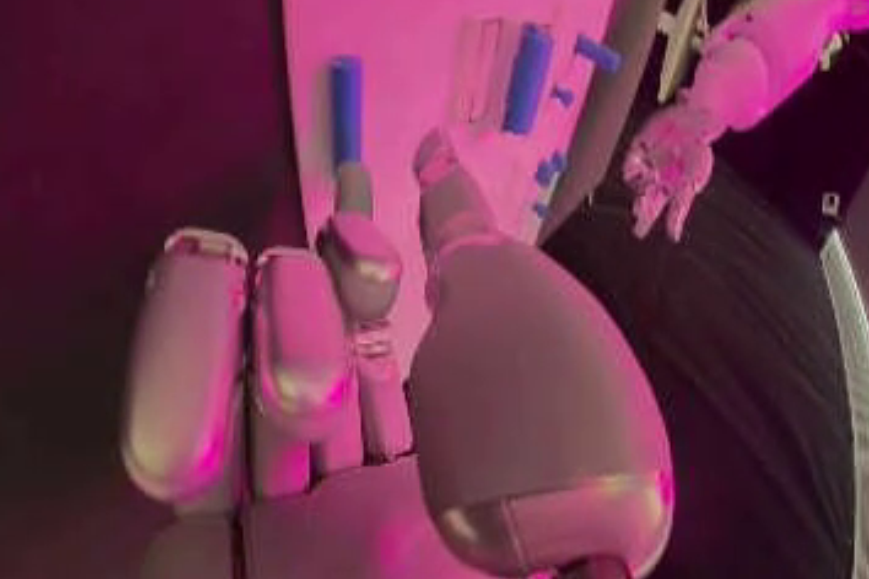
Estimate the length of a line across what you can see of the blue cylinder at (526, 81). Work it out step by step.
Actual span ≈ 6.0 cm
Endpoints: (513, 130), (540, 31)
Span in the image = √((540 - 513)² + (130 - 31)²) = 103 px
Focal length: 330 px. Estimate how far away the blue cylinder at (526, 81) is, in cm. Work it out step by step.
Depth = focal length × actual span / span in the image = 330 × 6.0 / 103 = 19.2 cm
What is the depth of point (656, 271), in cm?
106.4
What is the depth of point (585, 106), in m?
0.39
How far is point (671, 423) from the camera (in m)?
0.76
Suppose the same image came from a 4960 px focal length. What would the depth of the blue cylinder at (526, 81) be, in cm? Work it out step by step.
Depth = focal length × actual span / span in the image = 4960 × 6.0 / 103 = 288.9 cm
